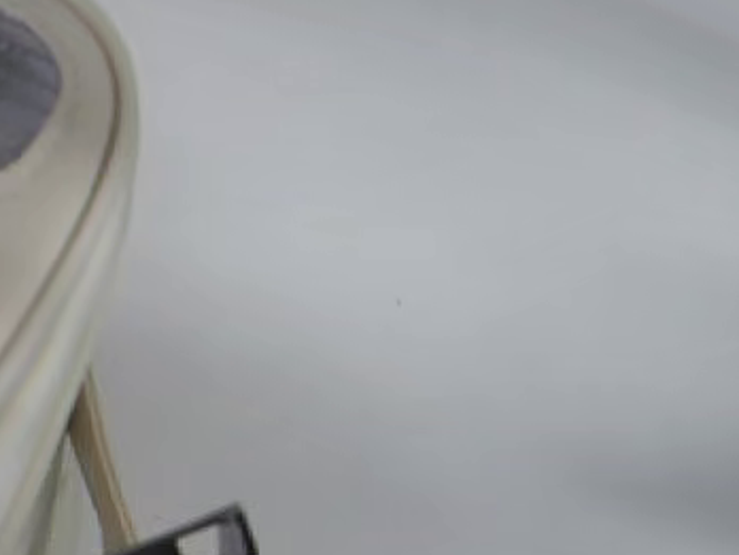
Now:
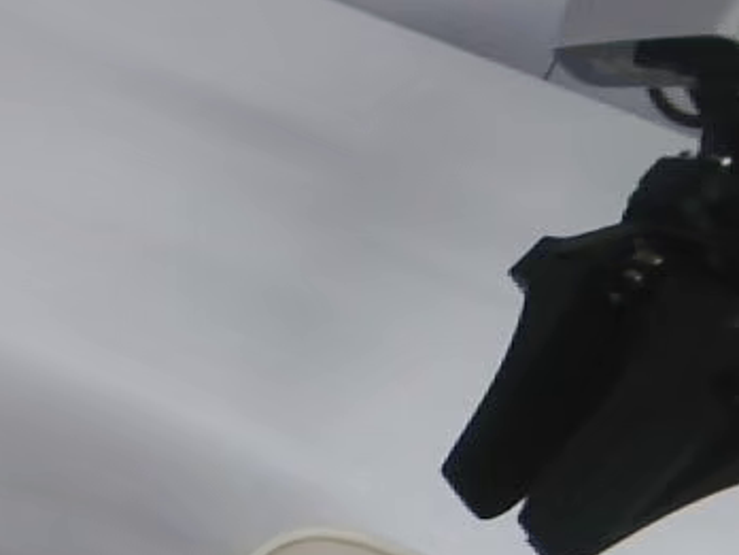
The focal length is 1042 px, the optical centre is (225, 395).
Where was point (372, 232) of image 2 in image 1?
out of view
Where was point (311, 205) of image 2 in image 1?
out of view
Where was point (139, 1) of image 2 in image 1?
out of view
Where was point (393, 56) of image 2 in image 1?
out of view
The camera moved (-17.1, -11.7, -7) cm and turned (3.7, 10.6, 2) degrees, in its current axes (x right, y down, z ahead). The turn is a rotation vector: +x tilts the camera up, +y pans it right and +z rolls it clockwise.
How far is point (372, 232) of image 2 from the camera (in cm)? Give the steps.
Same point in image 1: out of view, so can't triangulate
Depth ≈ 54.5 cm
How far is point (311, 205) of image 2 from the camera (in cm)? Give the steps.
Same point in image 1: out of view, so can't triangulate
Depth ≈ 54.6 cm
